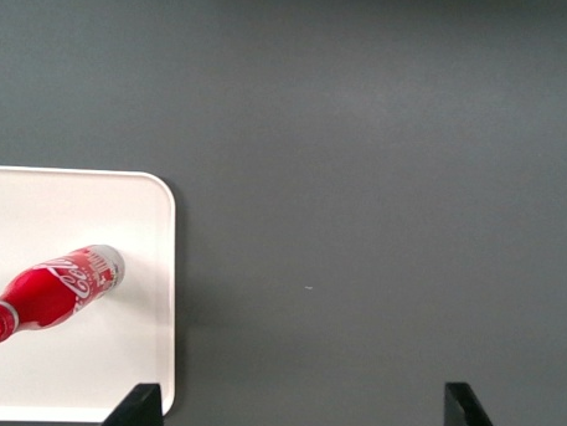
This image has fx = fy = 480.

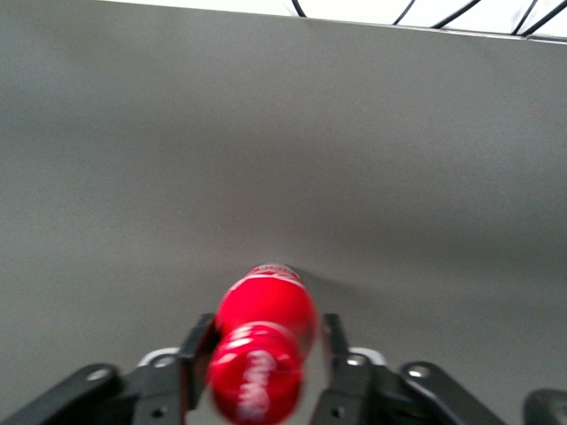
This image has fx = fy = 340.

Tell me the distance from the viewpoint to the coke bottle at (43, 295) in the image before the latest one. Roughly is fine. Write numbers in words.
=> Thirty-eight centimetres.
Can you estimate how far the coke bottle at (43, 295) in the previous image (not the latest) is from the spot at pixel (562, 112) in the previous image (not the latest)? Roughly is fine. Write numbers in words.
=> Fifty-two centimetres.
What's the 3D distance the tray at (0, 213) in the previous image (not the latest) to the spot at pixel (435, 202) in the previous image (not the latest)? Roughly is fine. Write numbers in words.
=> Forty-five centimetres.
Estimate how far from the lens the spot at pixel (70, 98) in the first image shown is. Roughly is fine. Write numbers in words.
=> Fifty centimetres.
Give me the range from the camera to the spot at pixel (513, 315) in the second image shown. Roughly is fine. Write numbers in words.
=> Twenty-eight centimetres.
